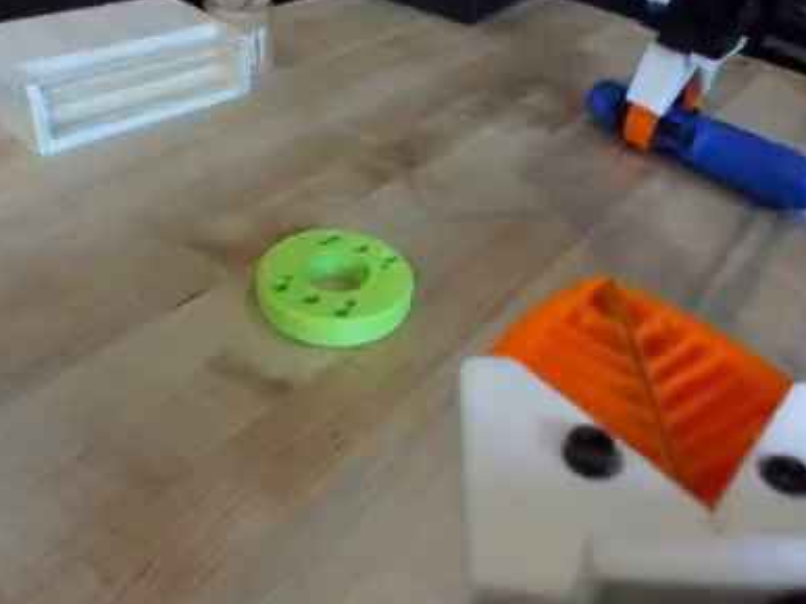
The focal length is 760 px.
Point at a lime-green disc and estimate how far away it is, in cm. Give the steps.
Location: (332, 273)
Endpoints: (255, 287), (413, 287)
Apparent size = 413 - 255 = 158 px
Real size ≈ 8.9 cm
Distance = focal length · real size / apparent size = 760 · 8.9 / 158 = 42.8 cm
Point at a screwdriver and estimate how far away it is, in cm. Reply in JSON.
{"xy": [757, 167], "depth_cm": 60.1}
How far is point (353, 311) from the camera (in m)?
0.411
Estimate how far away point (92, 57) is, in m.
0.567
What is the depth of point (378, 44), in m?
0.787
